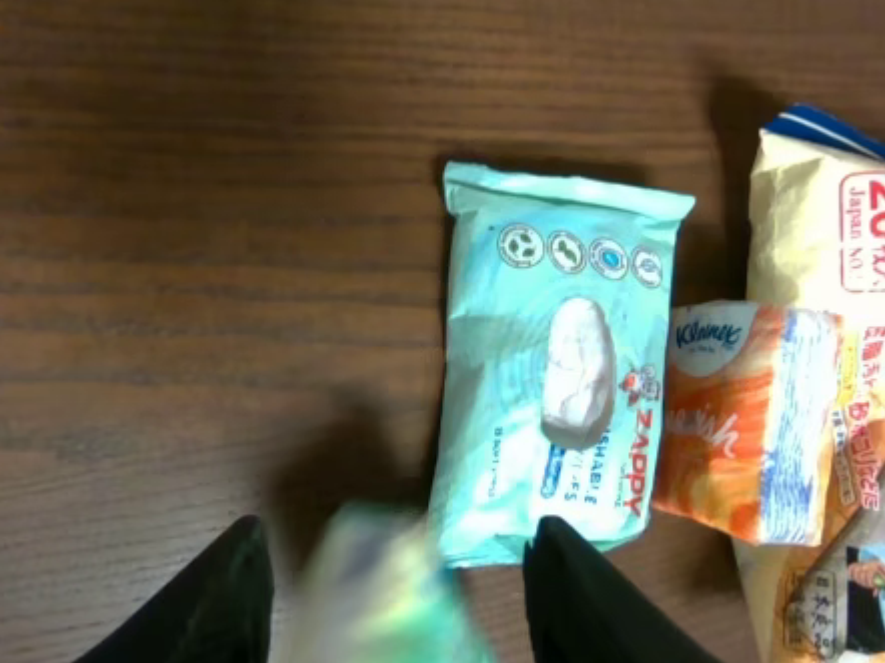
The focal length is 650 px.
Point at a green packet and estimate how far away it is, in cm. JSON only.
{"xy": [563, 239], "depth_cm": 19.9}
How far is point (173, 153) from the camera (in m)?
0.19
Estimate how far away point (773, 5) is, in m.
0.26
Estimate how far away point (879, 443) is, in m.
0.22
